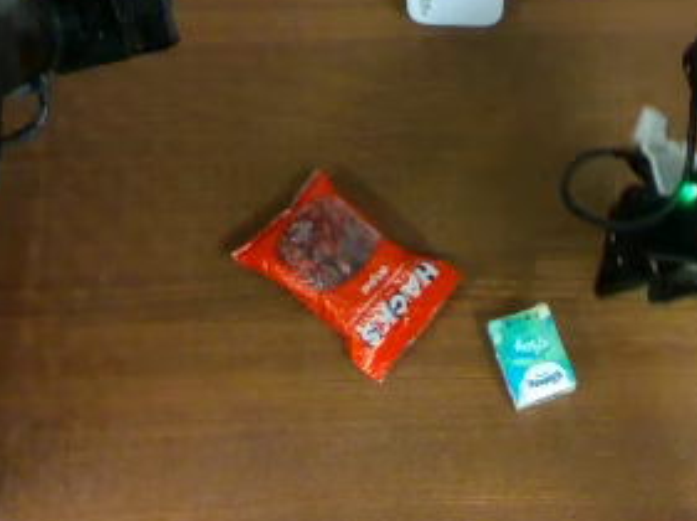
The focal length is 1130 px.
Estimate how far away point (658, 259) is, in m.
0.788
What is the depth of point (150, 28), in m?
0.669
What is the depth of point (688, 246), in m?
0.801
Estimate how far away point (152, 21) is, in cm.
66.7
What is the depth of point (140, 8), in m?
0.665
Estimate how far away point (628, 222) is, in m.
0.827
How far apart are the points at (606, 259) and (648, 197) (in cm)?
6.7
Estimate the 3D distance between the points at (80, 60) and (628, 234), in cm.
39.2
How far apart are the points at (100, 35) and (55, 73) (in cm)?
3.6
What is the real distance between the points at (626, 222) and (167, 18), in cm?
35.4
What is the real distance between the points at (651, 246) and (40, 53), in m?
0.416
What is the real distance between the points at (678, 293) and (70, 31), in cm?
48.2
